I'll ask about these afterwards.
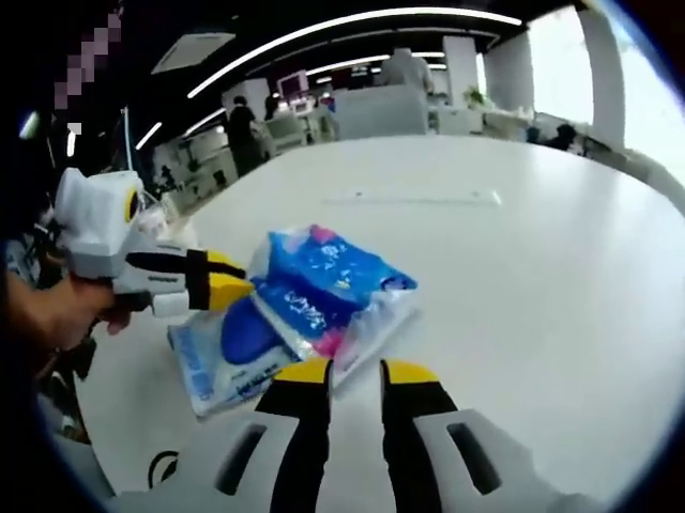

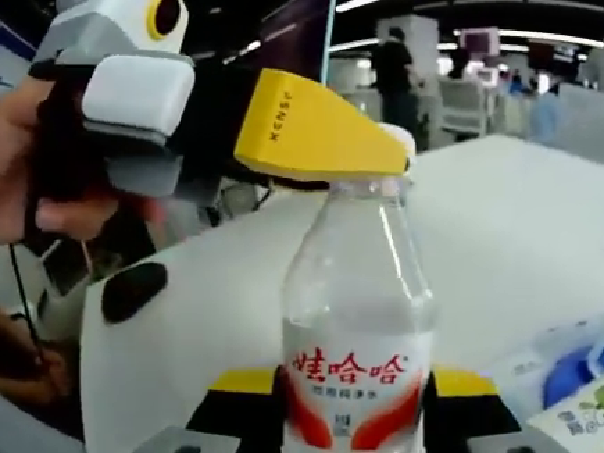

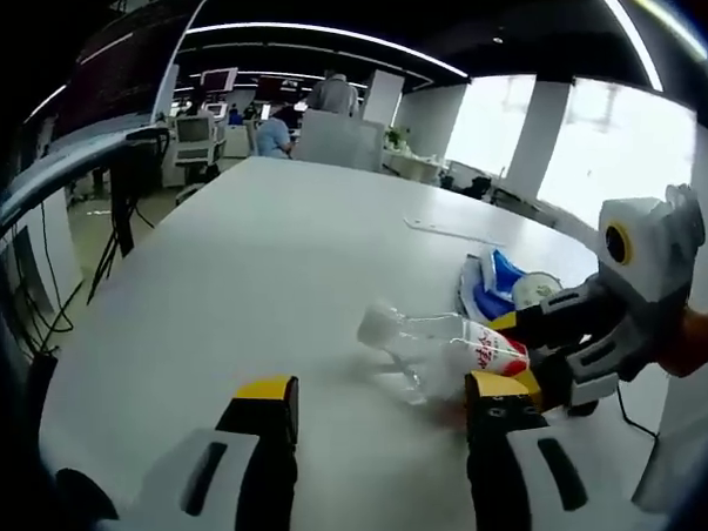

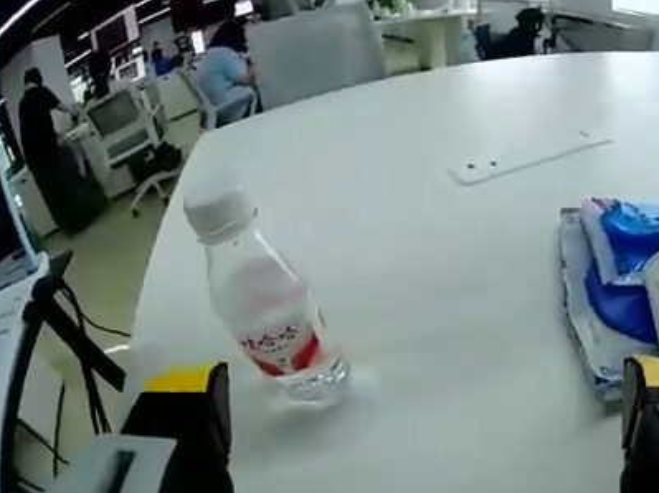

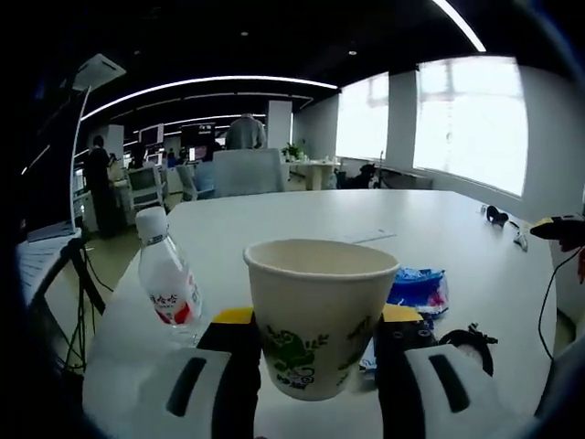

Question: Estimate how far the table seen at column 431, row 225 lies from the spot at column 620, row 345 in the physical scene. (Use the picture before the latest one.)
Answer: 23.1 cm.

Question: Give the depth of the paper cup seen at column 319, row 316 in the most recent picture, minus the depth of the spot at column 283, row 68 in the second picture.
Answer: -47.8 cm.

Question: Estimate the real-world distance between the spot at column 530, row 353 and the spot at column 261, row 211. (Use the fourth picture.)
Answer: 37.6 cm.

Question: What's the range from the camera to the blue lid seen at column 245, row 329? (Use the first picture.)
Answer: 18.2 cm.

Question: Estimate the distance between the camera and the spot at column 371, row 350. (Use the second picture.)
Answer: 7.6 cm.

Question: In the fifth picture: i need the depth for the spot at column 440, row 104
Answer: 183.8 cm.

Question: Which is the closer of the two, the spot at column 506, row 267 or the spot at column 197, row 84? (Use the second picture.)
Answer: The spot at column 197, row 84.

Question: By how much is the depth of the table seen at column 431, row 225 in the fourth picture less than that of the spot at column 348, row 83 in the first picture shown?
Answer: 206.0 cm.

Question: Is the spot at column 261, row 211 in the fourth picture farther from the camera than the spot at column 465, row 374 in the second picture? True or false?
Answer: True.

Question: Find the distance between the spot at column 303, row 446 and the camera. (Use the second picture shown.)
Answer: 7.9 cm.

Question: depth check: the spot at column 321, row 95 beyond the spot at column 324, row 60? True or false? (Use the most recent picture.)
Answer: True.

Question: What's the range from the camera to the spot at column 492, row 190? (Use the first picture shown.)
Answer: 32.3 cm.

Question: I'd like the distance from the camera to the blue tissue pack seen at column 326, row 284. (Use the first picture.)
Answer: 16.9 cm.

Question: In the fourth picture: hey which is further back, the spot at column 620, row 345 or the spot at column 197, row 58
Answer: The spot at column 197, row 58.

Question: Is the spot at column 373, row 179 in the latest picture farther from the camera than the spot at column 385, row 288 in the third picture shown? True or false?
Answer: True.

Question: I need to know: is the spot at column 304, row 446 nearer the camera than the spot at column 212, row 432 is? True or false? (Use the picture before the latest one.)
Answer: False.

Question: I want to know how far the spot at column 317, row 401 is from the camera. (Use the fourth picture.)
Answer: 23.7 cm.

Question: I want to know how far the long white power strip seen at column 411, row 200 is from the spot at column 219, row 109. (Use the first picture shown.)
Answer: 591.0 cm.

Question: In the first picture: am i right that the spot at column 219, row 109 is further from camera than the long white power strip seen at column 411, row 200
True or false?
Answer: True.

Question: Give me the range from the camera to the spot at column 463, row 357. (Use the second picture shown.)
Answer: 17.9 cm.

